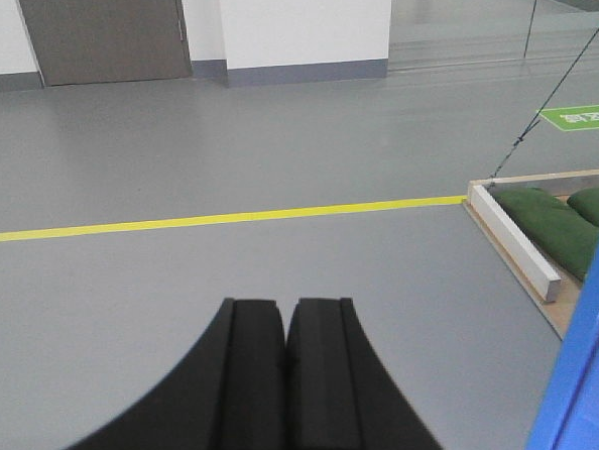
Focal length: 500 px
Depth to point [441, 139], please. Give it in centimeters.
About 222.3 cm.

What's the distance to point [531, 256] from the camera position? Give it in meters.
The camera is 1.391 m from point [531, 256].

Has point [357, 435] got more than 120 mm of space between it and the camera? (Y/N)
N

